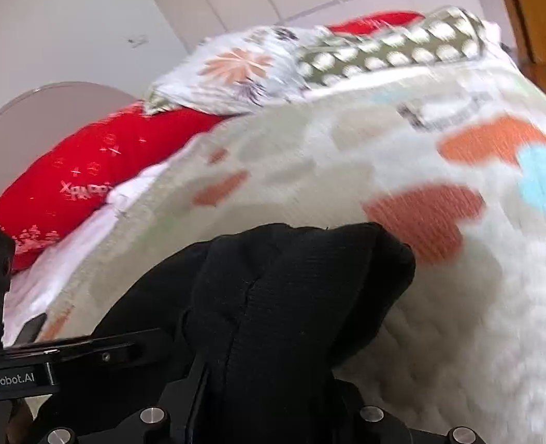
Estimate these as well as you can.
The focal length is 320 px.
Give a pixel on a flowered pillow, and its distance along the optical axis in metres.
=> (235, 71), 0.746 m
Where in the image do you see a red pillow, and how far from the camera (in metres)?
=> (85, 185), 0.792 m
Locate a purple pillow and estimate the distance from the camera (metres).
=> I don't see any purple pillow in this image.
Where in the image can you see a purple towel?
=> I don't see the purple towel anywhere in the frame.
